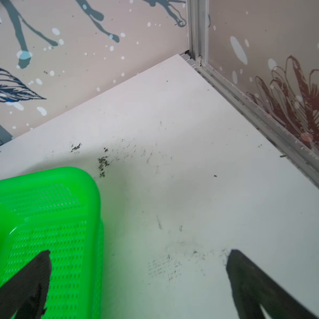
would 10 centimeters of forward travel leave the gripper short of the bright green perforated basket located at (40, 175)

Yes.

